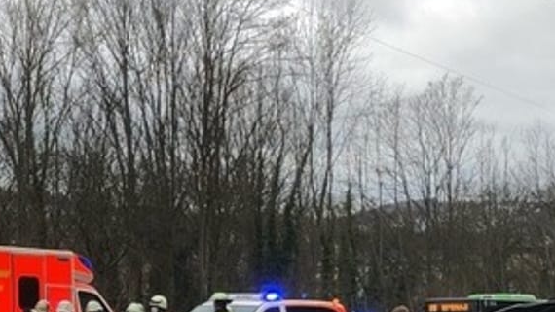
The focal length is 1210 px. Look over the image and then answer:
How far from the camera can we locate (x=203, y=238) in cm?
4361

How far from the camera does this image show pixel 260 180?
48.6 meters

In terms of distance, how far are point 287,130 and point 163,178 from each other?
8.45 m

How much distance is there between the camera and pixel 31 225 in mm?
41559

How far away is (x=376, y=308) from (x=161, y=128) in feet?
69.4

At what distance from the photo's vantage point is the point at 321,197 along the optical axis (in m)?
55.5

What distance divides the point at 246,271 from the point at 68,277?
24876 mm

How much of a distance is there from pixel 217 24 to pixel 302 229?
13.2 m

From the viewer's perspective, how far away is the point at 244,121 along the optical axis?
46186 mm

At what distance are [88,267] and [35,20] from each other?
18.5 metres

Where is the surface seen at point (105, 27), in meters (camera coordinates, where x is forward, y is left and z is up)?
(42.32, 6.04, 4.54)

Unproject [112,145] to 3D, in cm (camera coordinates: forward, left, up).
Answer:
(4368, 599, 41)

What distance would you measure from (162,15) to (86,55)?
3118 mm

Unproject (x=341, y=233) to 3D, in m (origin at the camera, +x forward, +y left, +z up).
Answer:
(58.39, -3.02, -3.73)

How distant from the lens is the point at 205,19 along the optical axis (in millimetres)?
43465

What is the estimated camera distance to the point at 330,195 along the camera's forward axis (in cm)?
5657

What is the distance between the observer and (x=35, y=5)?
4040cm

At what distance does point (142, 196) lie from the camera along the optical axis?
43.6 m
